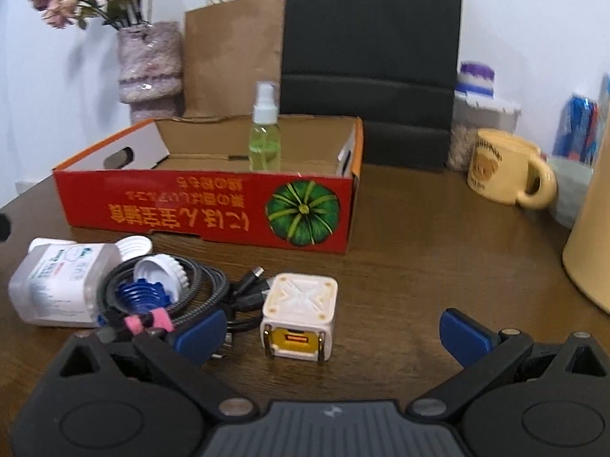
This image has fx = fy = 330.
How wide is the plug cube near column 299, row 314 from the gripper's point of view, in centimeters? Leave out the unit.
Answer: 3.9
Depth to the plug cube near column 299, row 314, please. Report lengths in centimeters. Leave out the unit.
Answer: 17.3
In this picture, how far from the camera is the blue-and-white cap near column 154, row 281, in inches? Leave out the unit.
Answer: 7.8
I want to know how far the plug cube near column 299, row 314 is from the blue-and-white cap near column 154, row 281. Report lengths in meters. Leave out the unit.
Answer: 0.106
